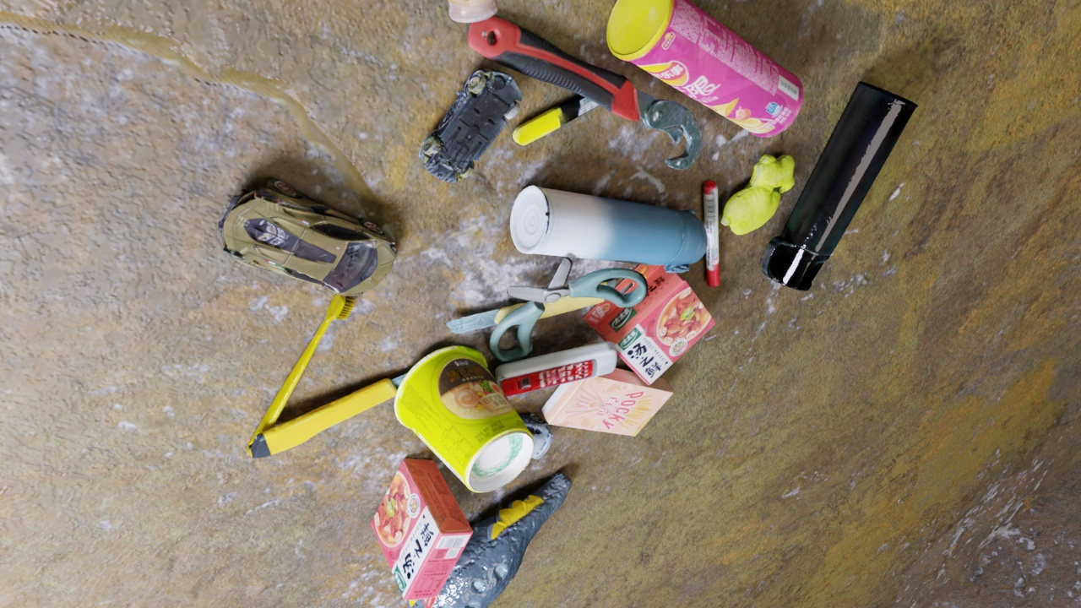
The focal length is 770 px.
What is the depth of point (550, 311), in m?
0.81
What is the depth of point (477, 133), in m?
0.64
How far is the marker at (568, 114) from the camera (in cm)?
70.7
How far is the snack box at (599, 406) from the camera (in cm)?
95.4
